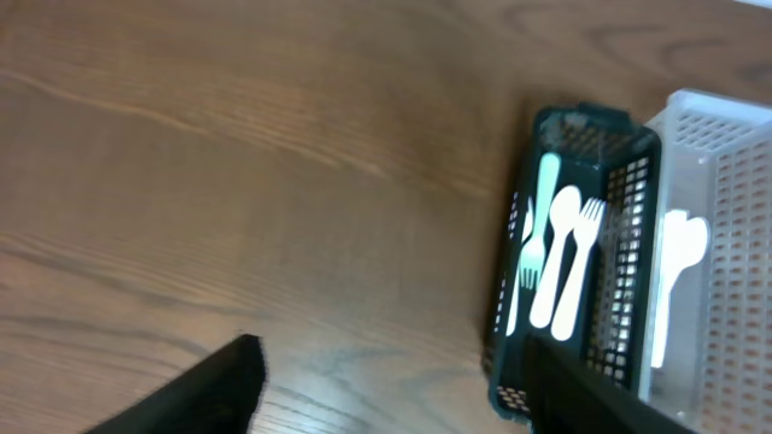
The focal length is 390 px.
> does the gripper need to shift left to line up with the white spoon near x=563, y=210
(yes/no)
No
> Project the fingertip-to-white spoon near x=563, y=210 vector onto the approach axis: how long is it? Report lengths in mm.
332
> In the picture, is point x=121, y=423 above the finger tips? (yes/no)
No
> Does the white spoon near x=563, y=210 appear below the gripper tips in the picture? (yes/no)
No
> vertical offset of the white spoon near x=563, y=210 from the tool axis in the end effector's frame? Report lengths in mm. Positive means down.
116
